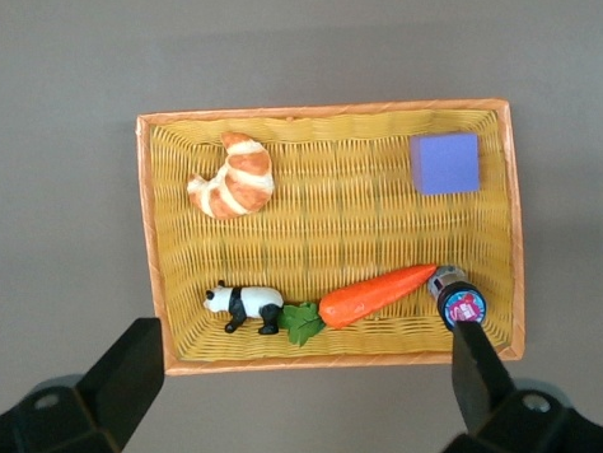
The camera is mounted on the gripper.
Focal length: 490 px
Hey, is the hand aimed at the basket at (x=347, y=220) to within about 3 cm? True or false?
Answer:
False
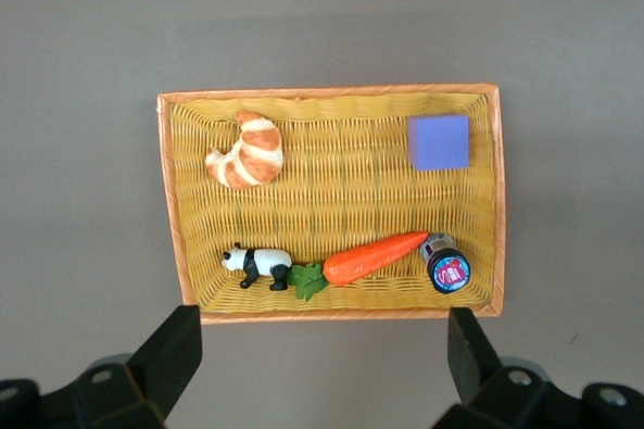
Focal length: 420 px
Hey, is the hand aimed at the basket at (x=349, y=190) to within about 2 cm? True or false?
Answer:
True
